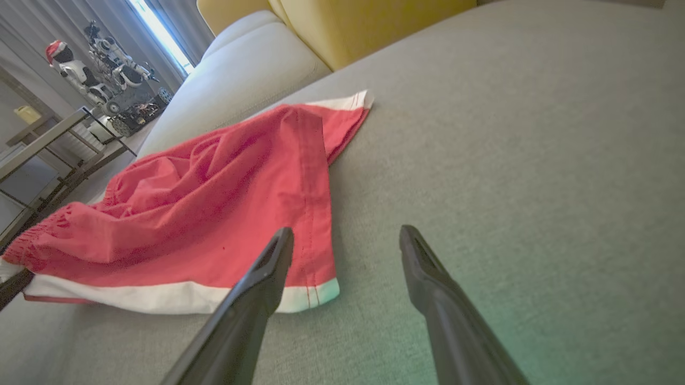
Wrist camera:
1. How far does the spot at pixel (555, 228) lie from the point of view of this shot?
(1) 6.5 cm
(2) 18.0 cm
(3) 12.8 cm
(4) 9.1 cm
(3) 12.8 cm
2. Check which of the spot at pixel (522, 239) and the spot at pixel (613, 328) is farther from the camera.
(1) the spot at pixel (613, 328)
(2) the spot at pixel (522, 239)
(2) the spot at pixel (522, 239)
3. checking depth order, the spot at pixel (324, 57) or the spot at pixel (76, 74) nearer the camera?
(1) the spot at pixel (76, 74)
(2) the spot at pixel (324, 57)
(2) the spot at pixel (324, 57)
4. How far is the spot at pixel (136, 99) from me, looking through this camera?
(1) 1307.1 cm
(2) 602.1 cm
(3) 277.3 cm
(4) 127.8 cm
(3) 277.3 cm
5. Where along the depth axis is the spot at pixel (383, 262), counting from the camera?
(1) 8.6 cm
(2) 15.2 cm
(2) 15.2 cm
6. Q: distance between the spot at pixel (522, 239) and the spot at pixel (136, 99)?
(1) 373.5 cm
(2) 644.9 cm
(1) 373.5 cm
